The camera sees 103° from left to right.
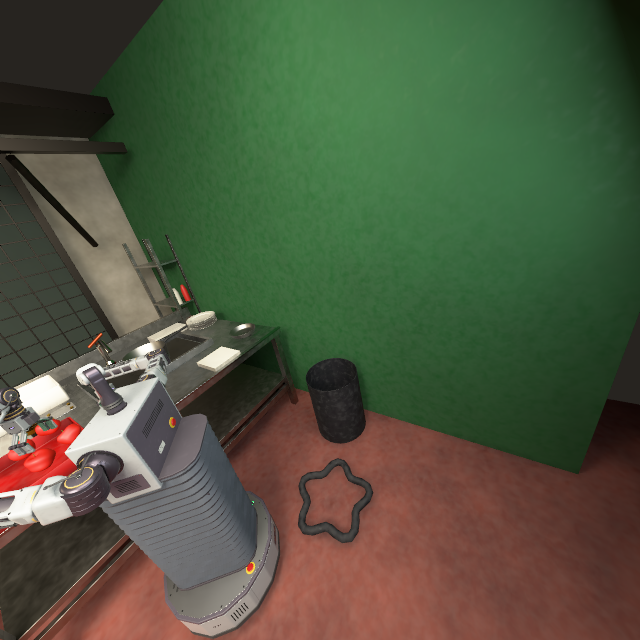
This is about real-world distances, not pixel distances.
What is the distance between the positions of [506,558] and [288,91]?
285.4 cm

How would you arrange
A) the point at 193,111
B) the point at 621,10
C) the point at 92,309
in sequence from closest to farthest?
1. the point at 621,10
2. the point at 193,111
3. the point at 92,309

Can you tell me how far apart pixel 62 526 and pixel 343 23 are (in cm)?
324.9

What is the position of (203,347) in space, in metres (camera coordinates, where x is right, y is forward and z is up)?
(-1.023, 2.231, -0.241)

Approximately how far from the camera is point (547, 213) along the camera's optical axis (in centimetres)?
114.3

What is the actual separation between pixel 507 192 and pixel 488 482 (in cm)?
175.6

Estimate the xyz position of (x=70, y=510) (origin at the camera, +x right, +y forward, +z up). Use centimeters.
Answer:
(-74.1, 75.5, -56.6)

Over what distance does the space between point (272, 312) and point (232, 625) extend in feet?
6.607

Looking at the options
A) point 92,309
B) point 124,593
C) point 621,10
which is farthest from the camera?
point 92,309

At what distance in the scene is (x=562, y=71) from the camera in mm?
947

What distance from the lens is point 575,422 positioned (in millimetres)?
1486

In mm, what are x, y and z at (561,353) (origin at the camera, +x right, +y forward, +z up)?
(1296, 1364, -180)

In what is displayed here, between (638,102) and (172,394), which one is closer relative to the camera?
(638,102)

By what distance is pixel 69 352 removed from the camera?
2738 millimetres

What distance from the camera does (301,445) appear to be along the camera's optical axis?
221.7 cm

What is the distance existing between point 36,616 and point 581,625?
8.243 feet

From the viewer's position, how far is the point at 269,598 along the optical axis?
4.544 ft

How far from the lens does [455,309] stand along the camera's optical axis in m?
1.554

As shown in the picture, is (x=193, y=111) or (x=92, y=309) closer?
(x=193, y=111)

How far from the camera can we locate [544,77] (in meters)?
0.975

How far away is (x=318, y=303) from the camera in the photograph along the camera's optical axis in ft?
6.984

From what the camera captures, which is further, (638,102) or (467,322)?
(467,322)

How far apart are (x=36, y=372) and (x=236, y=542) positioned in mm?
2818
